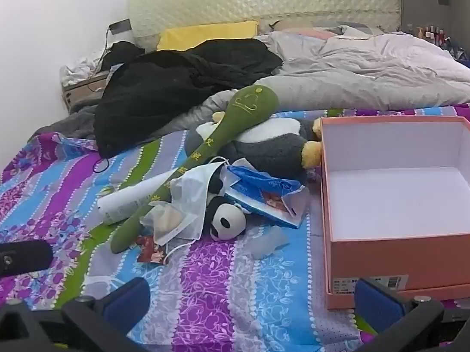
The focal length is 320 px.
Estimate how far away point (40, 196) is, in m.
0.73
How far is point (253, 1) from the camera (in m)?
1.75
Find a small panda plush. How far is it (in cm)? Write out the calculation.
Position in the image: (224, 220)
Edge pixels: (206, 208), (239, 234)
Span in the image = sqrt((239 - 206)^2 + (234 - 208)^2) = 42 px
Physical span: about 6.9 cm
Distance from the camera = focal length * physical span / span in the image = 320 * 6.9 / 42 = 52.6 cm
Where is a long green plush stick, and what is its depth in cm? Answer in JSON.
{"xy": [253, 103], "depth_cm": 61.7}
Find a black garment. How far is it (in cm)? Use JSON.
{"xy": [155, 88], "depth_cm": 79.8}
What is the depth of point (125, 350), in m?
0.07
